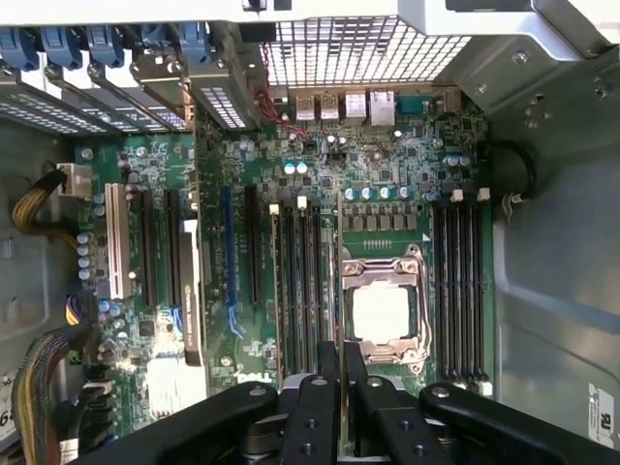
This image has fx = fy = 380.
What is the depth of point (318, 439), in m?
0.08
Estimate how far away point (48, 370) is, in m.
0.22
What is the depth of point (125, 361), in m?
0.30
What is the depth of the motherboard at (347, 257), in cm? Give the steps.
True span ≈ 32.0 cm
Opposite edges: (83, 282), (492, 244)
Span in pixels = √((492 - 83)² + (282 - 244)²) = 411 px
Distance from the camera = focal length · true span / span in pixels = 380 · 32.0 / 411 = 29.6 cm
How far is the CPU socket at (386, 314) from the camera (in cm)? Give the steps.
True span ≈ 8.1 cm
Opposite edges: (383, 259), (390, 362)
Span in pixels = √((390 - 383)² + (362 - 259)²) = 103 px
Distance from the camera = focal length · true span / span in pixels = 380 · 8.1 / 103 = 29.9 cm
